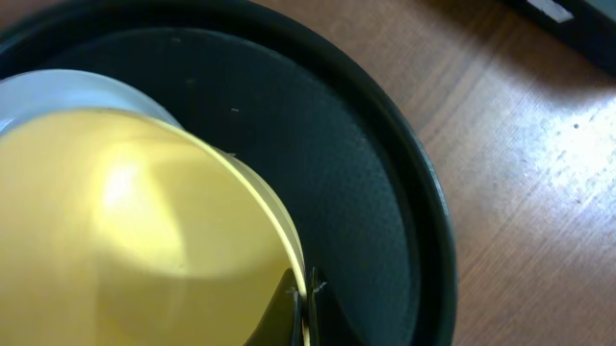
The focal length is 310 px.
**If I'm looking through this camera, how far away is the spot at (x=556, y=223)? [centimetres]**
20.1 cm

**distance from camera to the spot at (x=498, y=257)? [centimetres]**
20.4 cm

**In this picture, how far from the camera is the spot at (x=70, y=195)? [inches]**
4.8 in

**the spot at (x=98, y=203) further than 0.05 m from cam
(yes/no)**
yes

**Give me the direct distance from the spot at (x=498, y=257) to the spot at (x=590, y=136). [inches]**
3.7 in

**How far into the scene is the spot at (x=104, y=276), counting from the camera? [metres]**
0.135 m

